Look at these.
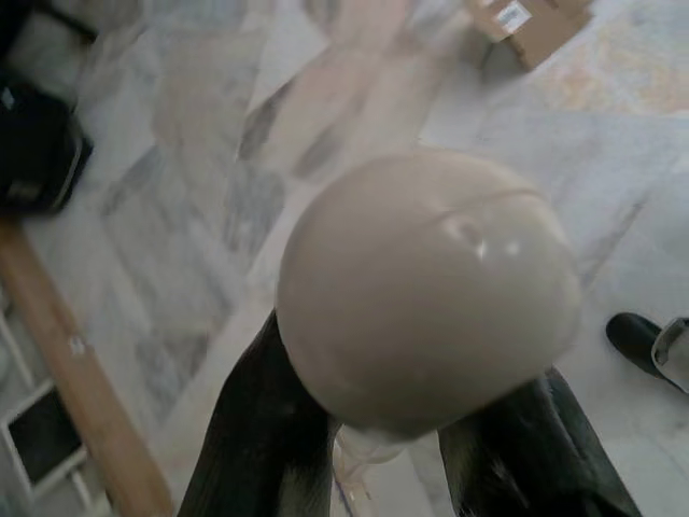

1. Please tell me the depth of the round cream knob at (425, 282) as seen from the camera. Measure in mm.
around 62 mm
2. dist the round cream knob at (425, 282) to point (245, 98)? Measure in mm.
around 1118 mm
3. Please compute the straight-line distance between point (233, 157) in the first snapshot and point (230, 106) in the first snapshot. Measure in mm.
around 133 mm
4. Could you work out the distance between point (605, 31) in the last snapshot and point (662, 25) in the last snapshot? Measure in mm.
around 83 mm
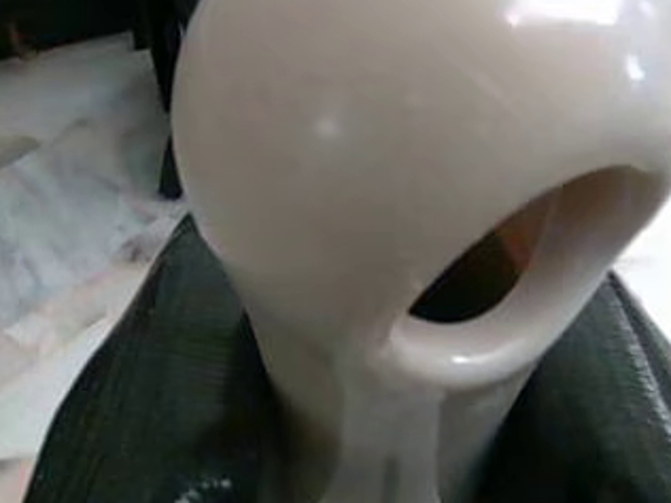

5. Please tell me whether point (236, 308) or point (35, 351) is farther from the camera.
point (35, 351)
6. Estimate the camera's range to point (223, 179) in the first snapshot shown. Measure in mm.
around 1091 mm
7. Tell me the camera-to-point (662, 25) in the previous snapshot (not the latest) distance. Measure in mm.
around 750 mm
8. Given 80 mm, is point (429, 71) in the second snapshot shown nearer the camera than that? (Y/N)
Y
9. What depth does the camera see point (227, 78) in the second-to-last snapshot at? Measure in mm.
around 1100 mm
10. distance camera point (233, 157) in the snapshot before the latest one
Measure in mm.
around 1082 mm
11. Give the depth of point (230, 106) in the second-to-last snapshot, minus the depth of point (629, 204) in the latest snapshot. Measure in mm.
1032 mm
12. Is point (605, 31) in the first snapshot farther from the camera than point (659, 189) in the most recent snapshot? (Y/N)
Y
